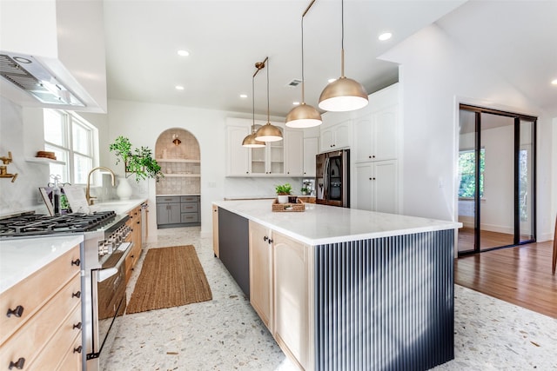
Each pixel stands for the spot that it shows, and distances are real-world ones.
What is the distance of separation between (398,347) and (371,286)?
0.43 meters

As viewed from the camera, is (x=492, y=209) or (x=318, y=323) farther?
(x=492, y=209)

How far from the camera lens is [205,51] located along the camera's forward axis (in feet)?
10.1

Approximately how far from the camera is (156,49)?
9.80 feet

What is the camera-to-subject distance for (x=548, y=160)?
4598 millimetres

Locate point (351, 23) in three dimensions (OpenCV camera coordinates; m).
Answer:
(0.73, -1.63, 2.52)

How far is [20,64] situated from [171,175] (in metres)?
5.42

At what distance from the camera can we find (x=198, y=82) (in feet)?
13.3

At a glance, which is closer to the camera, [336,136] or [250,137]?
[250,137]

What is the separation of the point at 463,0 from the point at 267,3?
1.71 metres

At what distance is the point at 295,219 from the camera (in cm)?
185

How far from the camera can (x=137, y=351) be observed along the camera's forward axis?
171cm

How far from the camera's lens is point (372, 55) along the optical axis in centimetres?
322

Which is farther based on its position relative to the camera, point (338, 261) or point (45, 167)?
point (45, 167)

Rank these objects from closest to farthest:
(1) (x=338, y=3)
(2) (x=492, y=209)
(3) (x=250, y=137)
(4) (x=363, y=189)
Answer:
(1) (x=338, y=3), (3) (x=250, y=137), (4) (x=363, y=189), (2) (x=492, y=209)

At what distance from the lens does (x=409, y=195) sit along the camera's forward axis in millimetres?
3393

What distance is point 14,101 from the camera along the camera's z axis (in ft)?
6.01

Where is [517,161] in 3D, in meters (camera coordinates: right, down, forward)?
(4.13, -0.42, 4.34)

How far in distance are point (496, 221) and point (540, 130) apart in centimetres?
180

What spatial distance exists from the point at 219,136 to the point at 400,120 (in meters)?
3.70

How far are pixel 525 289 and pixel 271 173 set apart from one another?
4336 mm

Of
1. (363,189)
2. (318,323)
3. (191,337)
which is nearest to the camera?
(318,323)

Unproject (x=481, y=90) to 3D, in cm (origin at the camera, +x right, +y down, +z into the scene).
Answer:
(311, -145, 384)
